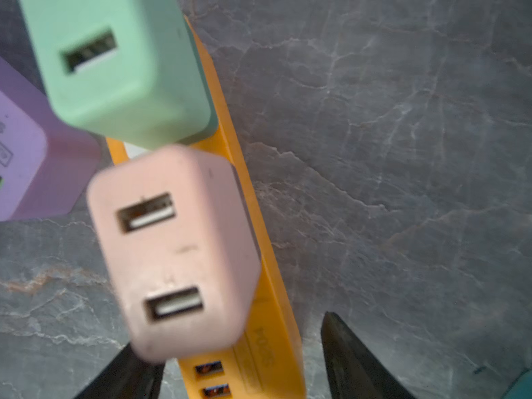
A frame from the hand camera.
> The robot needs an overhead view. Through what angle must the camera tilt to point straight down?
5 deg
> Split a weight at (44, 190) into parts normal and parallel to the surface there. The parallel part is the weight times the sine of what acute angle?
87 deg
